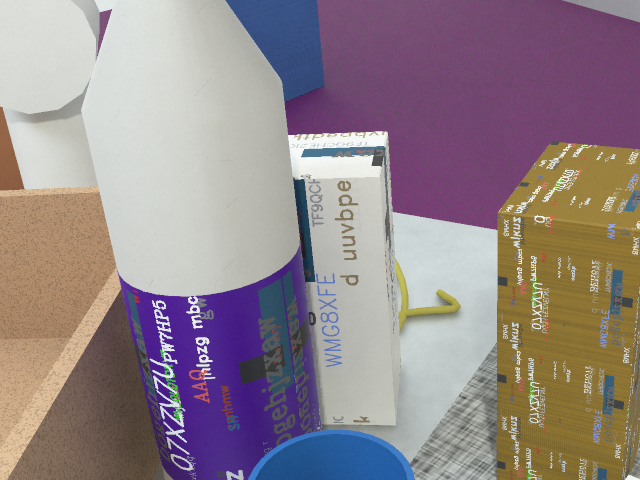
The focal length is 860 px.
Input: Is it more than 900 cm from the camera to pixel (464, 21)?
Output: No.
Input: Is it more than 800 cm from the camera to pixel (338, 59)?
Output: No.
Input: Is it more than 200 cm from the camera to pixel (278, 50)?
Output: Yes.
